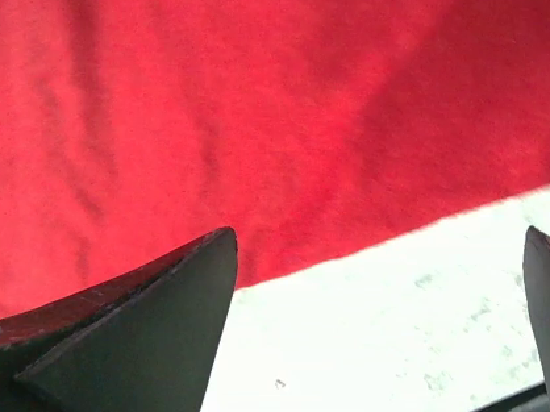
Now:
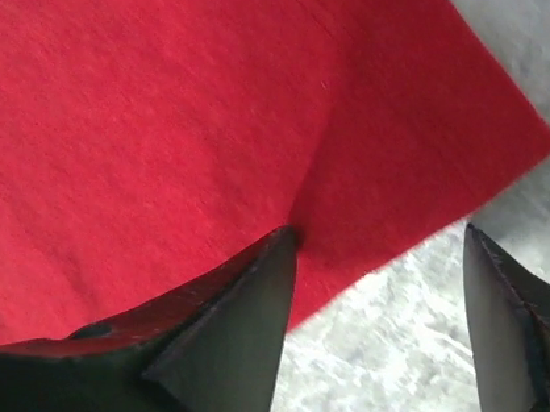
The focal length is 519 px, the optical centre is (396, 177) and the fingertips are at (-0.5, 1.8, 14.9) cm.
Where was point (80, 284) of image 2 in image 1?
[210, 155]
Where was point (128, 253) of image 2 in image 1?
[266, 138]
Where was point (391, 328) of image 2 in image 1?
[468, 262]
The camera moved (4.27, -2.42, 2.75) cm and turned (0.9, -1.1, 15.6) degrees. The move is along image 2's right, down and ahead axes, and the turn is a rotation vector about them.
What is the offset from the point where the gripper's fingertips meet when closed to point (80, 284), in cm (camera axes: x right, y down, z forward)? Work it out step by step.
Match in image 1: (210, 155)
Lens distortion: small
With the camera's turn undone = (210, 155) rotated by (-0.9, 1.1, -15.6) degrees = (223, 212)
Shift in x = 223 − 80 = 143 px
Pixels from centre = 223 − 396 = -173 px
Depth = (focal length × move right − pixels from centre × move ahead) ÷ shift = (519 × 4.27 − (-173) × 2.75) ÷ 143 = (2216.13 − (-475.75)) ÷ 143 = 2691.88 ÷ 143 = 18.8 cm
Right of the camera ≈ -11.6 cm
Down from the camera ≈ 3.9 cm
From the fingertips = (right, down, depth) − fingertips = (-11.6, 3.9, 18.8) − (-0.5, 1.8, 14.9) = (-11.1, 2.1, 3.9) cm
Between the fingers? no
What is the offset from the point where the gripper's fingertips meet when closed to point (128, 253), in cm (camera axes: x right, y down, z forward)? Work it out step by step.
Match in image 1: (266, 138)
Lens distortion: small
With the camera's turn undone = (266, 138) rotated by (-0.9, 1.1, -15.6) degrees = (272, 181)
Shift in x = 272 − 128 = 144 px
Pixels from centre = 272 − 396 = -124 px
Depth = (focal length × move right − pixels from centre × move ahead) ÷ shift = (519 × 4.27 − (-124) × 2.75) ÷ 144 = (2216.13 − (-341)) ÷ 144 = 2557.13 ÷ 144 = 17.8 cm
Right of the camera = (x − centre x) × depth ÷ focal length = (128 − 396) × 17.8 ÷ 519 = -9.2 cm
Down from the camera = (y − centre y) × depth ÷ focal length = (253 − 177) × 17.8 ÷ 519 = 2.6 cm
From the fingertips = (right, down, depth) − fingertips = (-9.2, 2.6, 17.8) − (-0.5, 1.8, 14.9) = (-8.7, 0.8, 2.9) cm
Between the fingers? no
